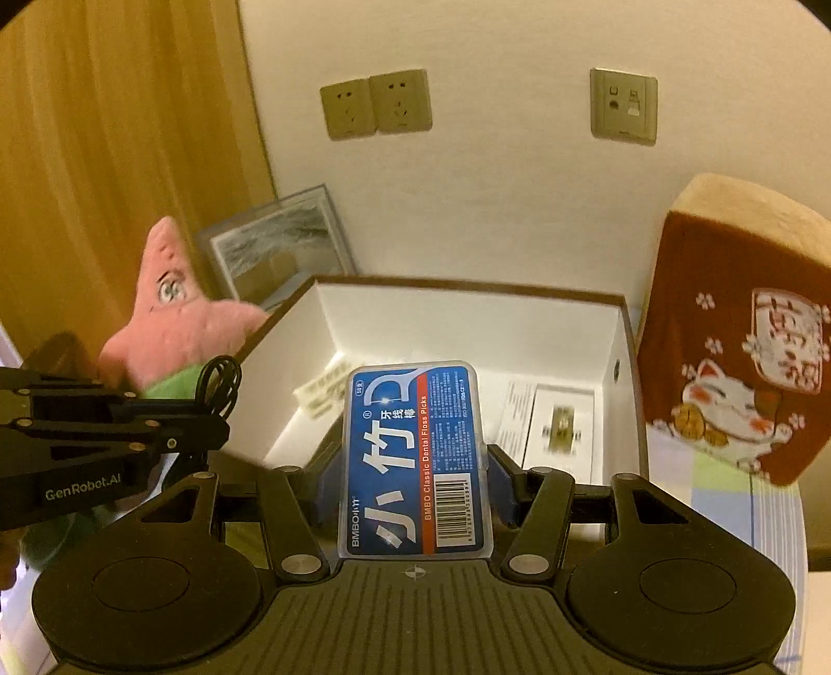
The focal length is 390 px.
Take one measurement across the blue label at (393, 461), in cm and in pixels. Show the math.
Actual size ~ 4.3 cm
Edges: (347, 464), (479, 458)
Size in the image = sqrt((479 - 347)**2 + (464 - 458)**2) = 132 px
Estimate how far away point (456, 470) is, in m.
0.120
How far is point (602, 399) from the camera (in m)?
0.381
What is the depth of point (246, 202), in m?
0.559
